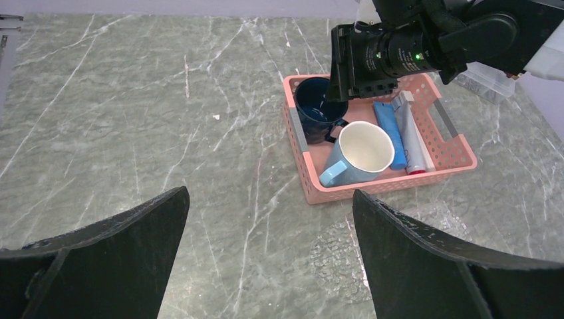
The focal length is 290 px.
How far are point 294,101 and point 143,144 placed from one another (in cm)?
25.2

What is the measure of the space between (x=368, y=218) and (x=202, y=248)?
33.7 centimetres

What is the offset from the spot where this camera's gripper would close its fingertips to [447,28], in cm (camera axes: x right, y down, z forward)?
(15.7, -13.9, 11.0)

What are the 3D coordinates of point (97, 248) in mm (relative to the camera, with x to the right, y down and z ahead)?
(-49, 24, 77)

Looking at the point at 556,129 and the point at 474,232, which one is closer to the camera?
the point at 474,232

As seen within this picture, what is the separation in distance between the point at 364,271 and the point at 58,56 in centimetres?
63.7

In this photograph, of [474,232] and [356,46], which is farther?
[474,232]

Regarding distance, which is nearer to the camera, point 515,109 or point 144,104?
point 144,104

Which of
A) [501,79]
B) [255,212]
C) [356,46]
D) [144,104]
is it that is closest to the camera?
[356,46]

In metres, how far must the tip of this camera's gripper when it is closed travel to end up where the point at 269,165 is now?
0.340

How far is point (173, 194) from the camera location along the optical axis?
131 mm

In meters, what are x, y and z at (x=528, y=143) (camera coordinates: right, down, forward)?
(0.559, -0.039, 0.642)

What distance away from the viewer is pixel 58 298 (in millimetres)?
64

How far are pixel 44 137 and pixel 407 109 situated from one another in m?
0.626

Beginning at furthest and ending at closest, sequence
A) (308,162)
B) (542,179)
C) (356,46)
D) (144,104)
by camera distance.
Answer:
(542,179)
(144,104)
(308,162)
(356,46)

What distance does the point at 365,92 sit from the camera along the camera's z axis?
0.388m

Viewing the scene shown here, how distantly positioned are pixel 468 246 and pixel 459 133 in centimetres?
49.7

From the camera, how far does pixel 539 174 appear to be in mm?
603

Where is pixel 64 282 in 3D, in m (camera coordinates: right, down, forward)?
(-0.050, 0.028, 0.065)

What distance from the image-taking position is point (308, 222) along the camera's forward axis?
456mm

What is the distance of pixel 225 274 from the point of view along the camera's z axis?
0.398 meters

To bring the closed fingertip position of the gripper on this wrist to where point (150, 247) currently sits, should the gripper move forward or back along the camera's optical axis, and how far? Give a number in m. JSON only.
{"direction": "back", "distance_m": 0.042}

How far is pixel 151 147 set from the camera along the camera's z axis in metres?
0.462

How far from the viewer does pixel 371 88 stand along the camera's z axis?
15.27 inches

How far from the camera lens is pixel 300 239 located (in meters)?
0.441

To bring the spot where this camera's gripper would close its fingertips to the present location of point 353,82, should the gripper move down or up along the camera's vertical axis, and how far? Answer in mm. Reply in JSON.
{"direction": "up", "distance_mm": 123}

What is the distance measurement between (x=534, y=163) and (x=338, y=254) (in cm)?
51.5
